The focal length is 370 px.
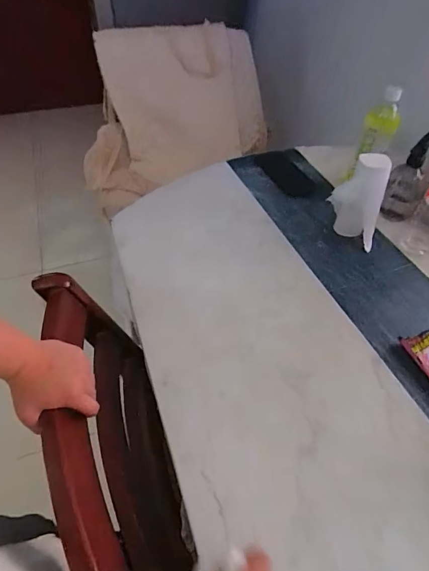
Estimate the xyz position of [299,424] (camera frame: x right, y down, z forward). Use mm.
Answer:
(119, 194, 523)

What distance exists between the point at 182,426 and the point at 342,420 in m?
0.222

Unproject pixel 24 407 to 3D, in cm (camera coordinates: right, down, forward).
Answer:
(-20.8, 13.5, 41.0)

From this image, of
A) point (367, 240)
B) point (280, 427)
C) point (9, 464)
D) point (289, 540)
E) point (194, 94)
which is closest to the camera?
point (289, 540)

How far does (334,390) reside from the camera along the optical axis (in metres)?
0.548

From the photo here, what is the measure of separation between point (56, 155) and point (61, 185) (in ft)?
0.485

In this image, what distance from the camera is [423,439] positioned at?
49.7 cm

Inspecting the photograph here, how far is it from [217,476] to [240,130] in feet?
4.092

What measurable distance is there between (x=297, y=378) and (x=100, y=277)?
56.62 inches

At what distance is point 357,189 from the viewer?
68.0 centimetres

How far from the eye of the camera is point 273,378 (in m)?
0.563

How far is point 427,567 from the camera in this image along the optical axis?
1.387 ft

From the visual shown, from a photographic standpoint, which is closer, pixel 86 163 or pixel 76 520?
pixel 76 520

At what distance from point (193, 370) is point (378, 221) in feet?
1.744

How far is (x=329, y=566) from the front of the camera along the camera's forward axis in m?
0.428

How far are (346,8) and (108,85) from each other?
2.768 feet

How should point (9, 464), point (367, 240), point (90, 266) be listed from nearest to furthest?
point (9, 464)
point (367, 240)
point (90, 266)

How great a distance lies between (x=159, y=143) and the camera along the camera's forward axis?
4.727 feet

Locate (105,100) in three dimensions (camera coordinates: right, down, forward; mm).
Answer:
(-428, -725, 1460)

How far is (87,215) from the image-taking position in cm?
163.5

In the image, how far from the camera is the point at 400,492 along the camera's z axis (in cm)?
46.7

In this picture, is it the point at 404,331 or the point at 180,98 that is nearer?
the point at 404,331

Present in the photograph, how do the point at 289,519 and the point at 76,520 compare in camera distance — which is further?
the point at 289,519
